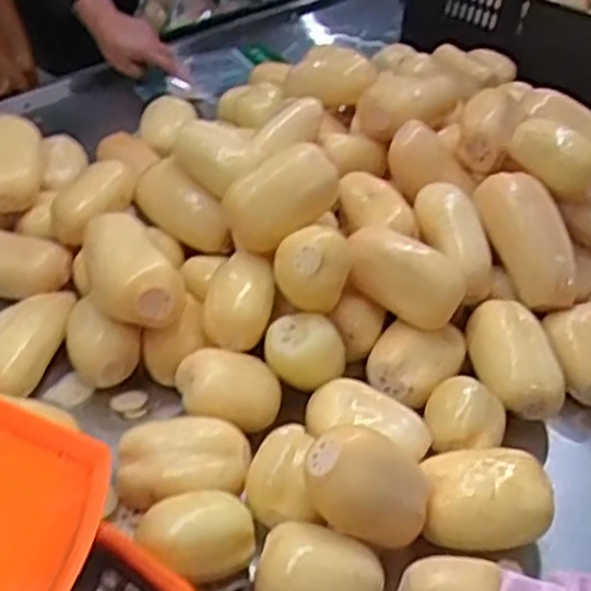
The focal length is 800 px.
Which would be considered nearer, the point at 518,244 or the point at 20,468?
the point at 20,468

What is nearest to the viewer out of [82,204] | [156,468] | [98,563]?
[98,563]

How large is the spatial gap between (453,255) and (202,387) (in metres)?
0.276

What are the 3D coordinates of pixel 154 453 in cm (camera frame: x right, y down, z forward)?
(-11.7, 13.2, 66.2)

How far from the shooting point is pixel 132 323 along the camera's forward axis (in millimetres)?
728

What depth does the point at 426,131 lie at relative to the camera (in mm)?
897

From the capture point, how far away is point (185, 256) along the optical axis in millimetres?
863

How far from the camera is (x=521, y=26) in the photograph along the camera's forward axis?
1.225m

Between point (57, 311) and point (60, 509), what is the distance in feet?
0.936

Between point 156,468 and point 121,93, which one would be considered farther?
point 121,93

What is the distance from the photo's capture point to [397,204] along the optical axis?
84.0 centimetres

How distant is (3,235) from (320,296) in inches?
13.84

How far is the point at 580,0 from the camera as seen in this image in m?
1.161

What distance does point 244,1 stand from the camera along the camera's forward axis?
1442 mm

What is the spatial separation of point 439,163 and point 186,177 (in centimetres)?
29.8

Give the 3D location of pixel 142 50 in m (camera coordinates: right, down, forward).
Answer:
(-0.219, -0.351, 1.145)

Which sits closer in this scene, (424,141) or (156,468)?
(156,468)

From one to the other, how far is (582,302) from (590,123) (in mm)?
321

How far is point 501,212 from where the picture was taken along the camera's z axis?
84.8 centimetres

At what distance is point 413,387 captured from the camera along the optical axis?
0.761 m

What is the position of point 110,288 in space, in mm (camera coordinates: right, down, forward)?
(-167, -6, 718)

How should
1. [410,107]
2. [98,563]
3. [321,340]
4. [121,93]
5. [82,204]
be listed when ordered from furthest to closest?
[121,93]
[410,107]
[82,204]
[321,340]
[98,563]

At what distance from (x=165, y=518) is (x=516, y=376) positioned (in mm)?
350
